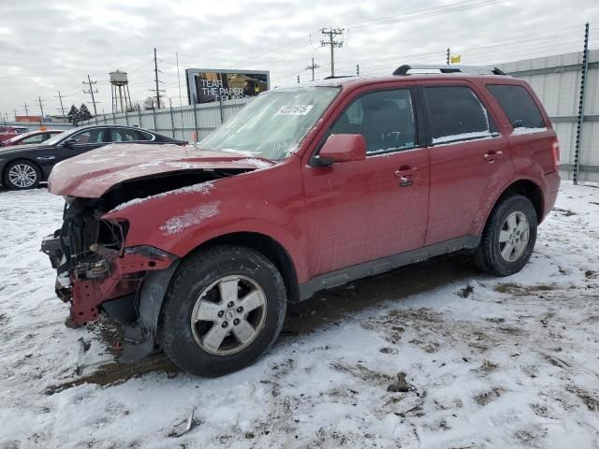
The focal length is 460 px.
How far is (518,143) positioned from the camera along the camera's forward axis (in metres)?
4.31

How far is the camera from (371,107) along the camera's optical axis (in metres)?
3.55

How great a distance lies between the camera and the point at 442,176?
12.4 feet

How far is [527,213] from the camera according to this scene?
4559 millimetres

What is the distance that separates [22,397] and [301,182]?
2174mm

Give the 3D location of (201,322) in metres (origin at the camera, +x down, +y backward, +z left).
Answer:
(0.62, -2.90, 0.62)

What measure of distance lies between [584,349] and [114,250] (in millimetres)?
3138

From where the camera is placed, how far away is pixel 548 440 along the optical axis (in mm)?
2268

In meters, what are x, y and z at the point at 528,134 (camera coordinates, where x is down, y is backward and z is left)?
(-0.87, -4.43, -2.21)

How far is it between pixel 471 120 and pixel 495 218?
37.5 inches

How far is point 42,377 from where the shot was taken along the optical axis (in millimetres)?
2992

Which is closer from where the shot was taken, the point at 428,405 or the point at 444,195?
the point at 428,405

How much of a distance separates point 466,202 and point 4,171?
34.5 feet

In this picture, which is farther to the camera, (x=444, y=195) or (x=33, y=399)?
(x=444, y=195)

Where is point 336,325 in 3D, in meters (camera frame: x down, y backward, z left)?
(0.80, -3.64, -0.29)

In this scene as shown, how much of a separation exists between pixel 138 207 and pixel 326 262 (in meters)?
1.37

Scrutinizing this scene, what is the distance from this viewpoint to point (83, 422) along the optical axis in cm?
254

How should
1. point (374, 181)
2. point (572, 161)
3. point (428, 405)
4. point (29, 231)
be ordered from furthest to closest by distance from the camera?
point (572, 161) > point (29, 231) > point (374, 181) > point (428, 405)

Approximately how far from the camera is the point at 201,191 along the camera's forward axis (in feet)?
8.96

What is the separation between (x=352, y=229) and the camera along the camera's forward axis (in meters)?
3.35

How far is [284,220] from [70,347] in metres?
1.88

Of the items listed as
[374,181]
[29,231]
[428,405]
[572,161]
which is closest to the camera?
[428,405]
